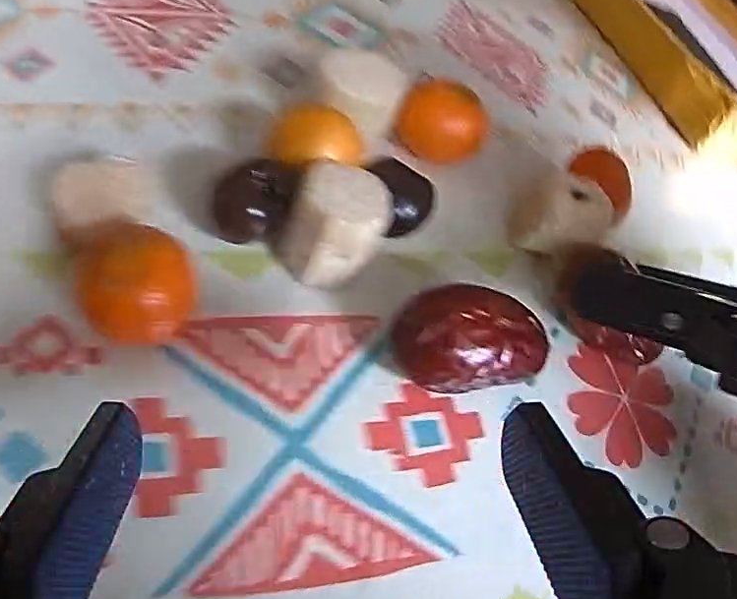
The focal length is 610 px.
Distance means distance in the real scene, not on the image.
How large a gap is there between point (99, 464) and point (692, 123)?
14.86 inches

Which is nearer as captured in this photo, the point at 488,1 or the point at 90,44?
the point at 90,44

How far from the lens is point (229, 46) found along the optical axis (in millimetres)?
254

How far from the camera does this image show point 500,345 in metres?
0.173

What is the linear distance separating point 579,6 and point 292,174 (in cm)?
35.5

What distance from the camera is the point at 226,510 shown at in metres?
0.148

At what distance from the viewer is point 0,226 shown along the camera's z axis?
6.65 inches

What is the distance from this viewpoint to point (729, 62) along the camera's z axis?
488 mm

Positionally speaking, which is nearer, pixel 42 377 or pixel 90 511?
pixel 90 511

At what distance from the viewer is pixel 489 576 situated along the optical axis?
159 millimetres

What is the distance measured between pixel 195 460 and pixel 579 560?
0.349 feet

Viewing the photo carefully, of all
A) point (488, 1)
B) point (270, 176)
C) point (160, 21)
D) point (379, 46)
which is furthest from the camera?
point (488, 1)

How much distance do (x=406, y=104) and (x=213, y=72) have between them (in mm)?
85

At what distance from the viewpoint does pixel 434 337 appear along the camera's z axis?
17.1 centimetres

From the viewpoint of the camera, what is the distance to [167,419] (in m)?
0.156

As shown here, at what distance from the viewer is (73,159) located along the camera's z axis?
0.632 ft

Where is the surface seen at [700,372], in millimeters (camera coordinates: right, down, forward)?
(143, 33, 232)

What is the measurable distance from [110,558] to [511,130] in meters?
0.249

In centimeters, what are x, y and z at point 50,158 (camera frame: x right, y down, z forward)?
(-11.3, -4.9, 19.0)

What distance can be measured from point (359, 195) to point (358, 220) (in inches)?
0.41

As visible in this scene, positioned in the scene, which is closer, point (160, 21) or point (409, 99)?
point (409, 99)

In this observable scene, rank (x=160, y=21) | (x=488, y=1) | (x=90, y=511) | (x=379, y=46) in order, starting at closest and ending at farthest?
1. (x=90, y=511)
2. (x=160, y=21)
3. (x=379, y=46)
4. (x=488, y=1)

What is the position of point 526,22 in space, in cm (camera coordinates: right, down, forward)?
(10.9, -18.3, 36.6)
